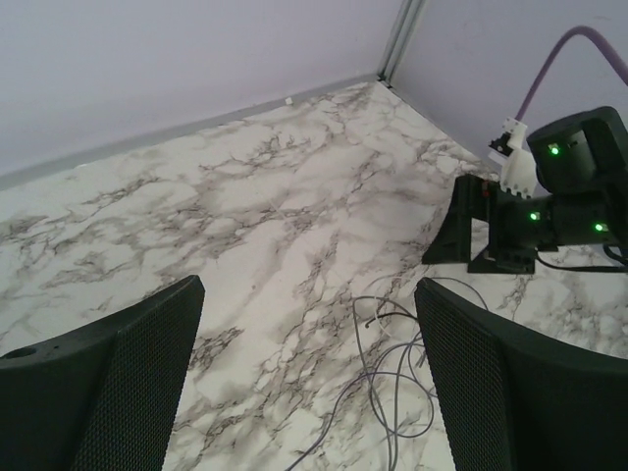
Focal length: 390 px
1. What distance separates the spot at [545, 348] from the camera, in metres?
0.080 m or so.
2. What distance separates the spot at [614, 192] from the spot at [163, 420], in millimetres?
371 mm or so.
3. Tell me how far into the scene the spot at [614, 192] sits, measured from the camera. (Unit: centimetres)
31.7 cm.
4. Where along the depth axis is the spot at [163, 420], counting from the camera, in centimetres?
Approximately 11.1 cm.
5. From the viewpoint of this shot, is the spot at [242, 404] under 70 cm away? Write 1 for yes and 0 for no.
1
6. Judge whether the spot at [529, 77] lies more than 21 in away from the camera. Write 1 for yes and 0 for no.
1
